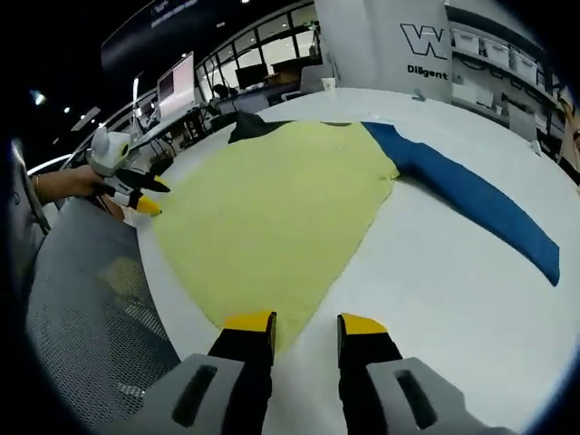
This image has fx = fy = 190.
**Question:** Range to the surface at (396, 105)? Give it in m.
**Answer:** 0.515 m

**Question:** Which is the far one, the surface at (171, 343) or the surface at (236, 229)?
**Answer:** the surface at (236, 229)

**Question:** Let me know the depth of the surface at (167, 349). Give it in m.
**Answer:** 0.122 m

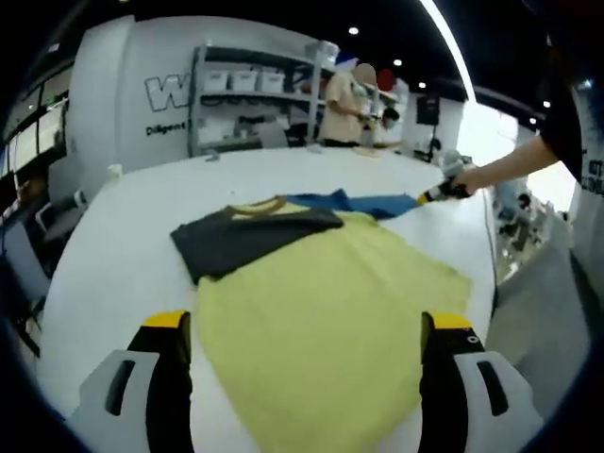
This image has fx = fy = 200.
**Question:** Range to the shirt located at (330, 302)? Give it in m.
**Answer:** 0.222 m

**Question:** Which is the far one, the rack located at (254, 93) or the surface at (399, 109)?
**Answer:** the surface at (399, 109)

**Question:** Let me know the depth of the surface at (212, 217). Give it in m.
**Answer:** 0.359 m

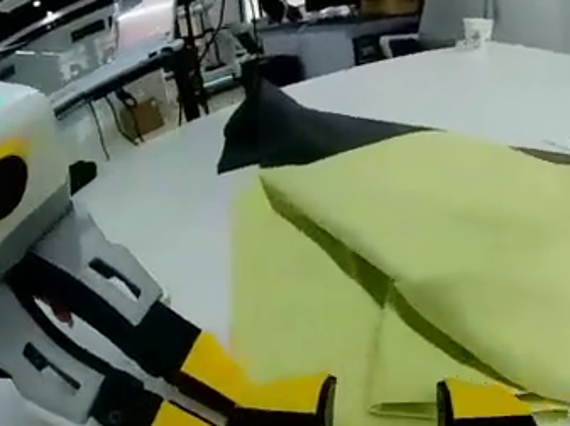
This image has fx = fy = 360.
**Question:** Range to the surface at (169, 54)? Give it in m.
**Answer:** 0.555 m

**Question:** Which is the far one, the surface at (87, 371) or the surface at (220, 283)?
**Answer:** the surface at (220, 283)

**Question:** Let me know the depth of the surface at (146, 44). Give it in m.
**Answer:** 0.565 m

